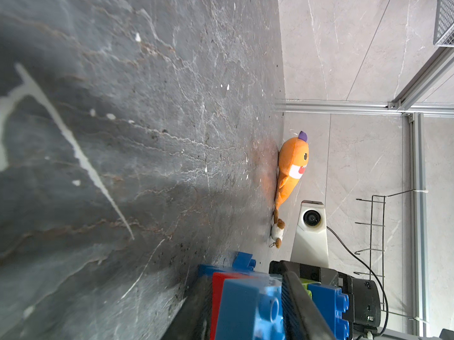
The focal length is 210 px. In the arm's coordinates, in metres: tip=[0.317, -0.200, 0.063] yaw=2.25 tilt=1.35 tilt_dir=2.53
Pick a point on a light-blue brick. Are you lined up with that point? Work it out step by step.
Light-blue brick: pixel (247, 319)
Going straight down, the gripper lands at: (146, 271)
Error right in the image ≈ -0.016 m, ignoring height (the point only appears right of the landing spot because of the viewpoint)
Error up in the image ≈ 0.001 m
Image right, in the arm's axes = (cos(yaw), sin(yaw)) = (cos(2.25), sin(2.25)) = (-0.628, 0.778)
Image up, in the arm's axes = (-sin(yaw), cos(yaw)) = (-0.778, -0.628)
Move = error right · image right + error up · image up = -0.016 · (-0.628, 0.778) + 0.001 · (-0.778, -0.628) = (0.009, -0.013) m
New position = tip + move = (0.317, -0.200) + (0.009, -0.013) = (0.326, -0.213) m
Distance to move = √(0.009² + (-0.013)²) = 0.016 m
Lined up (within 0.02 m)? 0.016 < 0.02, so yes
